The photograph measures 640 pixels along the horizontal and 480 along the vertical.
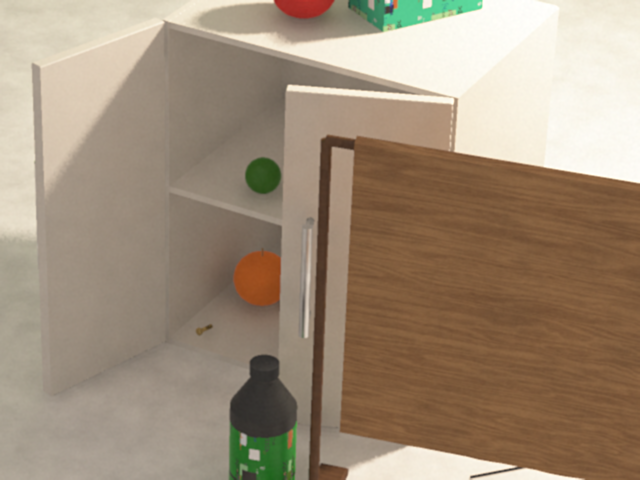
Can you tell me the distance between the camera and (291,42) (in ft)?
7.712

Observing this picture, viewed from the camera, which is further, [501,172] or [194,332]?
[194,332]

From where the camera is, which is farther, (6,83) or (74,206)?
(6,83)

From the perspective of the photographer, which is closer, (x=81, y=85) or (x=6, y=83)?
(x=81, y=85)

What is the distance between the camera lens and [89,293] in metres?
2.463

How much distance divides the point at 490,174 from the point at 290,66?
0.640 m

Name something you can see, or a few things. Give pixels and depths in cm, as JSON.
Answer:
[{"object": "bottle", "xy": [263, 425], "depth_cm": 225.6}]

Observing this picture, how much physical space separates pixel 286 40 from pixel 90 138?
0.228m

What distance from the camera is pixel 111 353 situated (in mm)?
2527

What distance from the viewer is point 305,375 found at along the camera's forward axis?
7.943ft

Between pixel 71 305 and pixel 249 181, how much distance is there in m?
0.233

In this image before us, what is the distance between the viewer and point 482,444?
2193 mm

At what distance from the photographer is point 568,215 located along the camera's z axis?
2052 millimetres

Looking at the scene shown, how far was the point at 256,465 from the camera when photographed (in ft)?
7.482

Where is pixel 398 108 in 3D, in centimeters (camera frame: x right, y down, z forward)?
(7.7, -13.0, 225.0)

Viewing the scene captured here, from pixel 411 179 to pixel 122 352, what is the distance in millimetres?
579

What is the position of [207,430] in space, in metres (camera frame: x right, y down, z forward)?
(-0.120, 0.204, 2.442)

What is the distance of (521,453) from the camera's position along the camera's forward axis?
2186 mm
